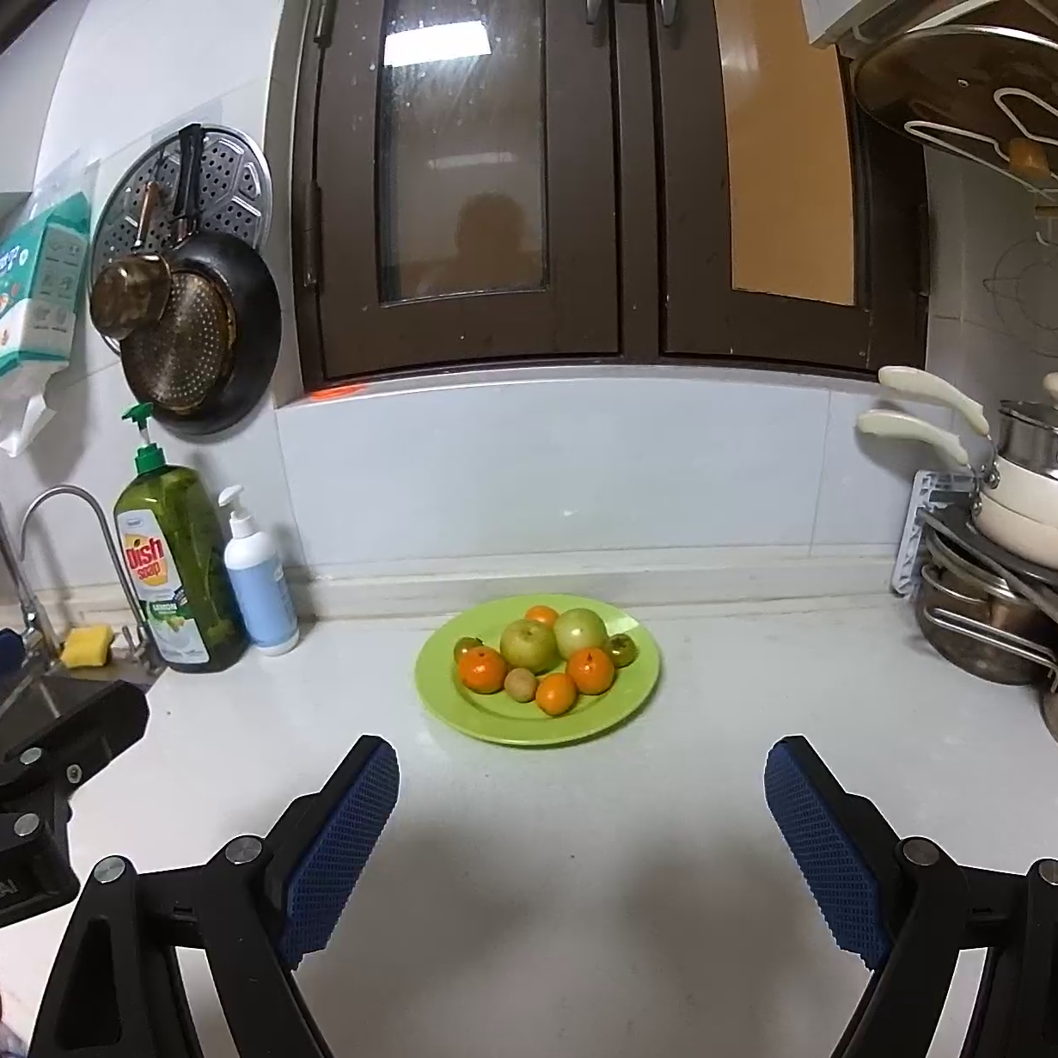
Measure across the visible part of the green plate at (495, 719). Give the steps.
Actual size ≈ 21.5 cm
Edge pixels: (415, 670), (658, 670)
Size in the image = 658 - 415 = 243 px
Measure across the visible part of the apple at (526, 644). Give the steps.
Actual size ≈ 5.0 cm
Edge pixels: (501, 638), (557, 652)
Size in the image = √((557 - 501)² + (652 - 638)²) = 58 px
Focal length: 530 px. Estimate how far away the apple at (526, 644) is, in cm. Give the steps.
Distance = focal length · actual size / size in the image = 530 · 5.0 / 58 = 45.7 cm
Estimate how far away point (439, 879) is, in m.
0.29
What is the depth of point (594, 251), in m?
0.47
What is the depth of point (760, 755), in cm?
38.3
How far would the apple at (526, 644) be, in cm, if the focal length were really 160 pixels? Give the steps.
Distance = focal length · actual size / size in the image = 160 · 5.0 / 58 = 13.8 cm
